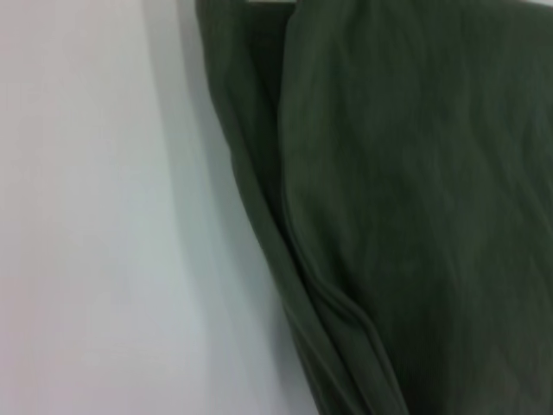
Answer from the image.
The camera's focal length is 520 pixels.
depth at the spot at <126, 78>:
19.8 cm
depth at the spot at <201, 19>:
21.1 cm
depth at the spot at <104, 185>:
19.0 cm
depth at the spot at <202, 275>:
20.1 cm
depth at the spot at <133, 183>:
19.4 cm
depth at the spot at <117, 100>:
19.5 cm
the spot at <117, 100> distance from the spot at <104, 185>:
3.2 cm
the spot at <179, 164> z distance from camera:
20.3 cm
